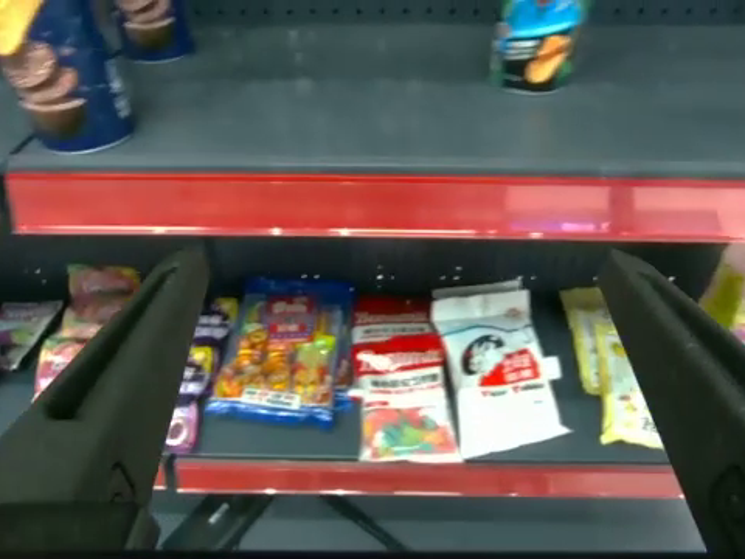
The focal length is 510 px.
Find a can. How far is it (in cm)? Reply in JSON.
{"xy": [44, 38], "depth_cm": 30.4}
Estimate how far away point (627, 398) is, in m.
0.656
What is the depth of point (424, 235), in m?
0.337
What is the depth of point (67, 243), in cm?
78.0
